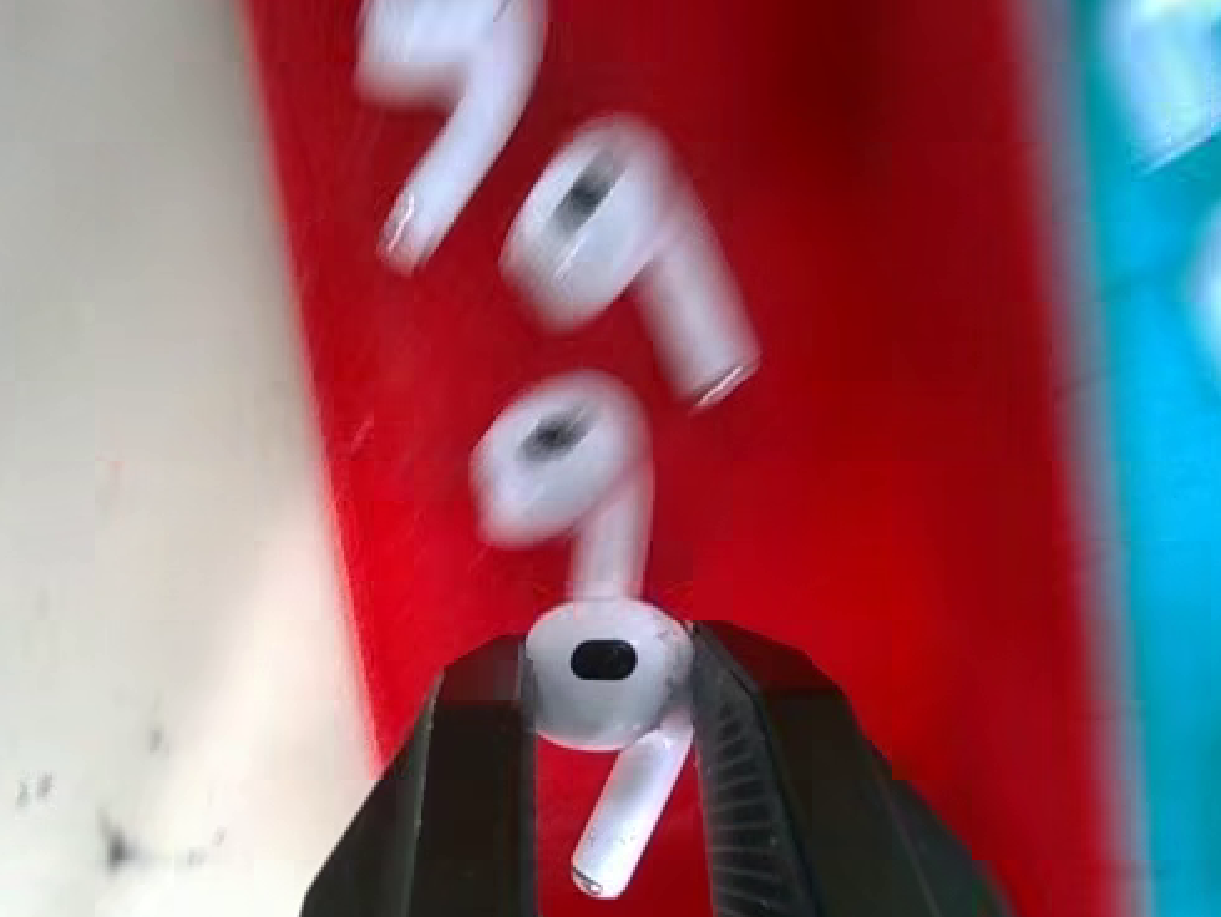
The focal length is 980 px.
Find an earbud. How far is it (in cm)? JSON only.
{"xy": [609, 220], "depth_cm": 13.1}
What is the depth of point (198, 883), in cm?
14.2
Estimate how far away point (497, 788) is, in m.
0.070
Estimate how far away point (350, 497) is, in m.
0.132
